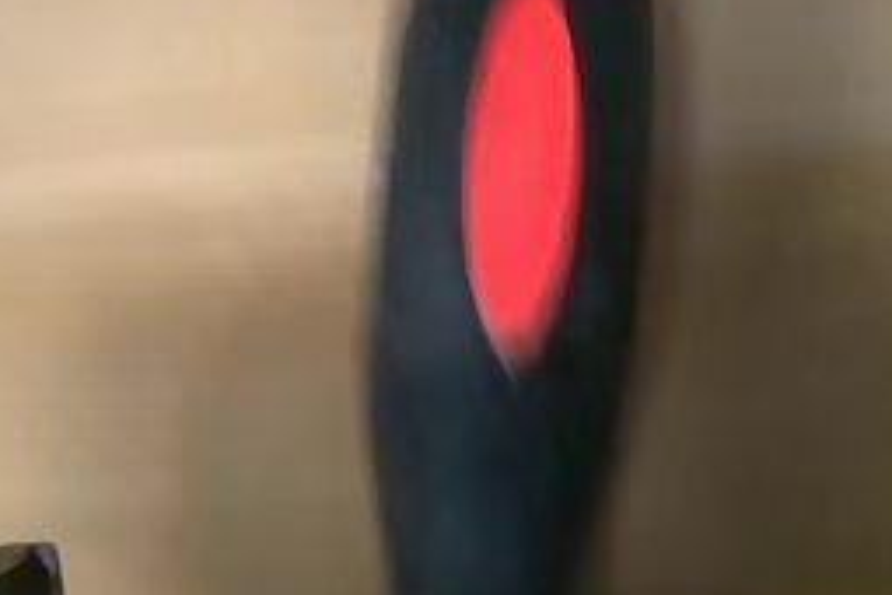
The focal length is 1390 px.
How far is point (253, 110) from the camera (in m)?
0.14
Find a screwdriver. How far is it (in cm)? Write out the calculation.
Location: (519, 148)
Opposite edges: (378, 488), (594, 510)
Size in the image = √((594 - 378)² + (510 - 488)²) = 217 px
Actual size ≈ 1.9 cm
Depth = focal length · actual size / size in the image = 1390 · 1.9 / 217 = 12.2 cm
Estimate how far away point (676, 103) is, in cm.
13.8
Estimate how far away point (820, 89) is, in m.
0.14
